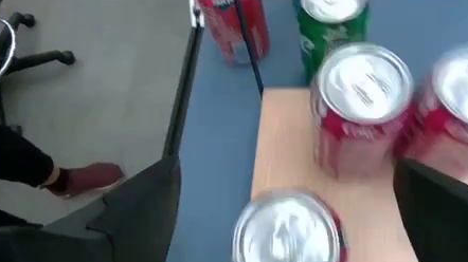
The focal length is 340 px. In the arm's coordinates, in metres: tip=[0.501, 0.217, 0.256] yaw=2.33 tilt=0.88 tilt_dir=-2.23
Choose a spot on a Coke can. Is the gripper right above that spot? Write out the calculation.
Coke can: at (289, 248)
Going straight down, the gripper lands at: (308, 221)
Gap right in the picture ≈ -0.010 m
Gap up in the picture ≈ -0.012 m
Picture right, in the arm's axes = (cos(yaw), sin(yaw)) = (cos(2.33), sin(2.33)) = (-0.688, 0.725)
Picture up, in the arm's axes = (-sin(yaw), cos(yaw)) = (-0.725, -0.688)
Move = gap right × picture right + gap up × picture up = -0.010 × (-0.688, 0.725) + (-0.012) × (-0.725, -0.688) = (0.016, 0.001) m
New position = tip + move = (0.501, 0.217) + (0.016, 0.001) = (0.517, 0.218) m
Distance to move = √(0.016² + 0.001²) = 0.016 m
Lined up (within 0.02 m)? 0.016 < 0.02, so yes
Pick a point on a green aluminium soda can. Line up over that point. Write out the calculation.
Green aluminium soda can: at (334, 13)
Going straight down, the gripper lands at: (308, 221)
Gap right in the picture ≈ 0.031 m
Gap up in the picture ≈ 0.176 m
Picture right, in the arm's axes = (cos(yaw), sin(yaw)) = (cos(2.33), sin(2.33)) = (-0.688, 0.725)
Picture up, in the arm's axes = (-sin(yaw), cos(yaw)) = (-0.725, -0.688)
Move = gap right × picture right + gap up × picture up = 0.031 × (-0.688, 0.725) + 0.176 × (-0.725, -0.688) = (-0.149, -0.099) m
New position = tip + move = (0.501, 0.217) + (-0.149, -0.099) = (0.352, 0.118) m
Distance to move = √((-0.149)² + (-0.099)²) = 0.179 m
Lined up to begin with (within 0.02 m)? 0.179 ≥ 0.02, so no
